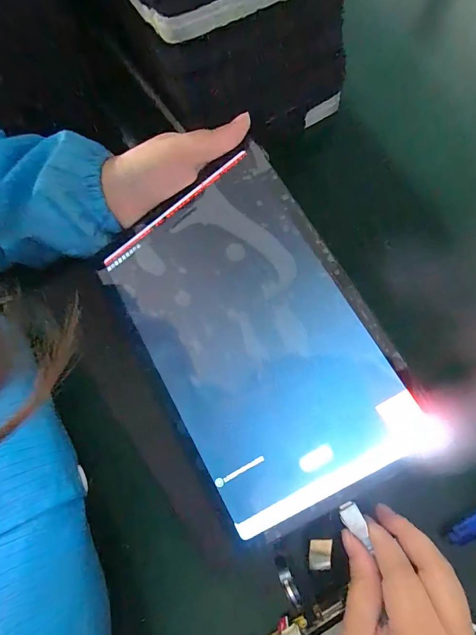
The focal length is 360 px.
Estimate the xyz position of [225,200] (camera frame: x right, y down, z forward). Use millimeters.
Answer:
(-7, -80, 257)

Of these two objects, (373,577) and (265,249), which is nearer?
(373,577)

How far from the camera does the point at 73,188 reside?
266 mm

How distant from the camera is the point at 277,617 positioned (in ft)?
0.71

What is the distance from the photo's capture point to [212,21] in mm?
259

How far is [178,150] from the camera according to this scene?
0.25 metres

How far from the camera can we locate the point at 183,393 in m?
0.25

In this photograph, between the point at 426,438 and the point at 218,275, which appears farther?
the point at 218,275

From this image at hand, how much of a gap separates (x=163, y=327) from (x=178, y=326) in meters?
0.01

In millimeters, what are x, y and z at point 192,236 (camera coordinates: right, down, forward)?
(-31, -56, 261)

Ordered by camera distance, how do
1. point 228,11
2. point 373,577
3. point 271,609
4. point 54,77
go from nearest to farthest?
point 373,577 → point 271,609 → point 228,11 → point 54,77

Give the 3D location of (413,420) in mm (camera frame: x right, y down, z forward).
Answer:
(101, 59, 192)

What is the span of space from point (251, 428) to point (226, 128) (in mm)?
201

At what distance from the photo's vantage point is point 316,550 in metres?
0.21

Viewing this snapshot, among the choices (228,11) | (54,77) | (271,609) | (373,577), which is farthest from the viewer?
(54,77)

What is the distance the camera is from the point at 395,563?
6.89 inches

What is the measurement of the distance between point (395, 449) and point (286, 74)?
0.980ft

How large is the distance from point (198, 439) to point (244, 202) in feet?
0.54

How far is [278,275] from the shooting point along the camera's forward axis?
0.23 m

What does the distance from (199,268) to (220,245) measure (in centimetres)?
2.1

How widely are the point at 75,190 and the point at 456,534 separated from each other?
0.35 m

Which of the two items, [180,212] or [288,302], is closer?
[288,302]

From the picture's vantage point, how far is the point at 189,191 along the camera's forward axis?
269mm
